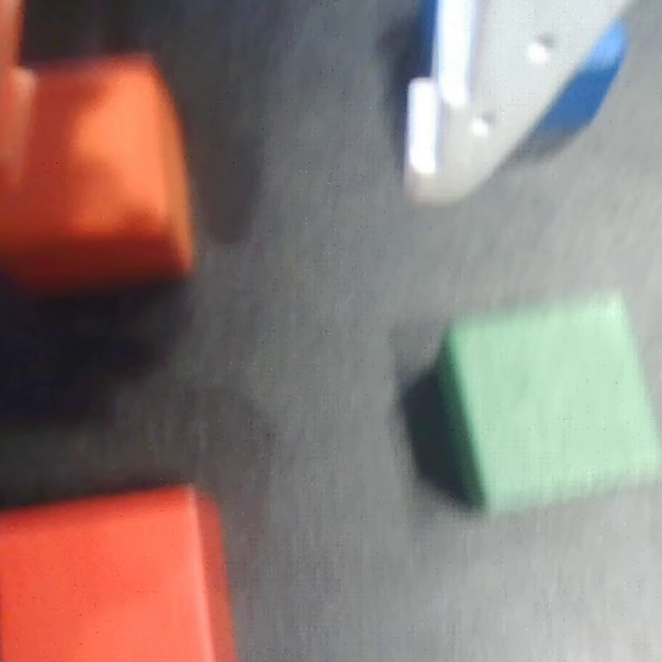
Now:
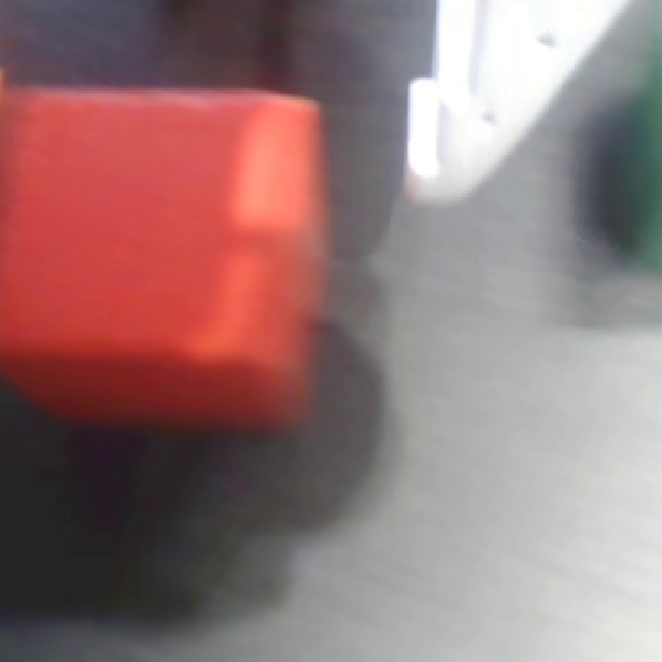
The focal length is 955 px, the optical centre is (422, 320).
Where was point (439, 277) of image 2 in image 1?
[339, 287]
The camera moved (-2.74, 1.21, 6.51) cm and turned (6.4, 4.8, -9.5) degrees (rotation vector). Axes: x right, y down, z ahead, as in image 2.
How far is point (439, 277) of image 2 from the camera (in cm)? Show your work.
Same point in image 1: (339, 287)
Lens distortion: small
With the camera's turn undone = (339, 287) rotated by (-6.4, -4.8, 9.5) degrees = (256, 373)
Disparity in x = 256 - 439 = -183 px
Pixels from centre = 256 - 422 = -166 px
Depth = (focal length * move right - pixels from centre * move ahead) / disparity = (955 * (-2.74) - (-166) * 6.51) / (-183) = (-2616.7 - (-1080.66)) / (-183) = -1536.04 / (-183) = 8.4 cm
